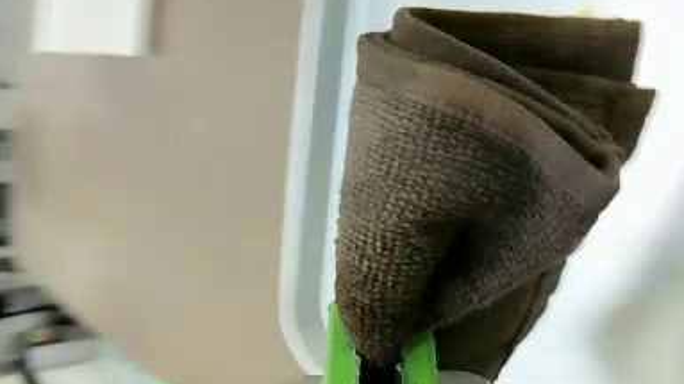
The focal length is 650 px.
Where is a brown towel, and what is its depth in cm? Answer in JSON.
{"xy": [495, 122], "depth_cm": 10.8}
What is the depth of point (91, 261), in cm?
72.8
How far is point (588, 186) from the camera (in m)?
0.111
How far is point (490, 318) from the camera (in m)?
0.133
